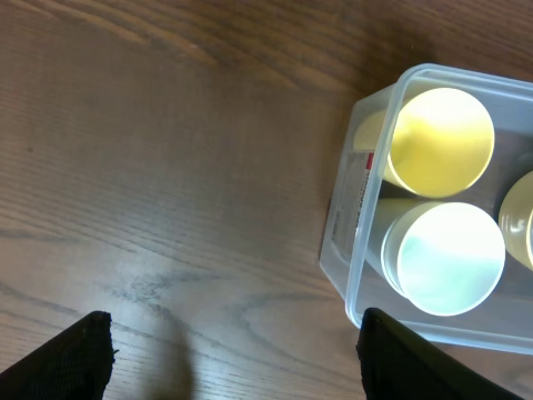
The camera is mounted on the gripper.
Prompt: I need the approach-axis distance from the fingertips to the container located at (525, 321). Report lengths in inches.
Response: 8.3 in ahead.

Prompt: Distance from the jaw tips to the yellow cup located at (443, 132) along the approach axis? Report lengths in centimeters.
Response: Close to 20.6 cm.

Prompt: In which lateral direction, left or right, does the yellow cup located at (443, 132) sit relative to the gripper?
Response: I'm going with right.

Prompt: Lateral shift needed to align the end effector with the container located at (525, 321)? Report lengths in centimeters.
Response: Just about 31.2 cm to the right.

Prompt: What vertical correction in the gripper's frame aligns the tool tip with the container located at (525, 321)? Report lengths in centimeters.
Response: It's 20.7 cm down in the gripper's frame.

